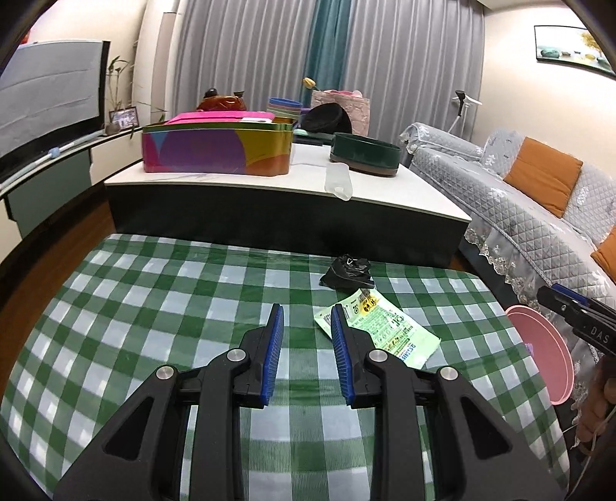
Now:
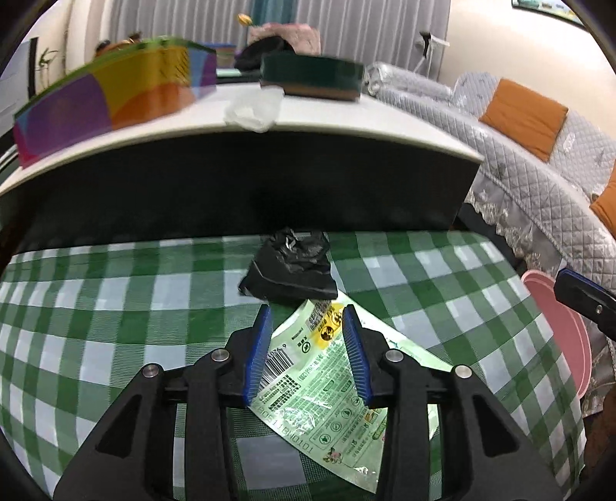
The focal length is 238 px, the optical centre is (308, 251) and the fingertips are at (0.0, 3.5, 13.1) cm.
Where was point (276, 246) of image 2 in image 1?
[342, 262]
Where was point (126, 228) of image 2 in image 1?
[237, 236]
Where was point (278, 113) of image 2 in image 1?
[352, 189]
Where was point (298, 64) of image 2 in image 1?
[357, 146]
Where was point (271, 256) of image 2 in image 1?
[340, 266]
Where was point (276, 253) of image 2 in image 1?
[342, 266]
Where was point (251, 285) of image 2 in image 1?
[327, 280]
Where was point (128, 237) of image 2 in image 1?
[241, 243]
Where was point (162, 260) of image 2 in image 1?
[269, 261]
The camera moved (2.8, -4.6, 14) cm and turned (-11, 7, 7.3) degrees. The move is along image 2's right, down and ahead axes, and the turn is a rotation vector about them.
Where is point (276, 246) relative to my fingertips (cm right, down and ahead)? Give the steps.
Match in image 1: (342, 262)
Lens distortion: small
With the camera's turn undone = (342, 262) rotated by (11, -7, -7.3) degrees = (311, 214)
Disparity in x = 311 − 276 = 35 px
Pixels from centre = 311 − 308 = 3 px
Depth = (focal length × move right − pixels from centre × move ahead) ÷ disparity = (238 × 2.8 − 3 × 14) ÷ 35 = (666.4 − 42) ÷ 35 = 624.4 ÷ 35 = 17.8 cm
Right of the camera = (x − centre x) × depth ÷ focal length = (276 − 308) × 17.8 ÷ 238 = -2.4 cm
Down from the camera = (y − centre y) × depth ÷ focal length = (246 − 251) × 17.8 ÷ 238 = -0.4 cm
Offset = (right, down, depth) − fingertips = (-2.4, -0.4, 17.8) − (0.0, 3.5, 13.1) = (-2.4, -3.9, 4.7) cm
Between the fingers? no
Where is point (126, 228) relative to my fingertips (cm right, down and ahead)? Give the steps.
Match in image 1: (237, 236)
Lens distortion: too large to triangulate
Depth by eye ≈ 16.5 cm
Right of the camera ≈ -16.1 cm
Down from the camera ≈ -2.0 cm
Offset = (right, down, depth) − fingertips = (-16.1, -2.0, 16.5) − (0.0, 3.5, 13.1) = (-16.1, -5.5, 3.4) cm
Between the fingers? no
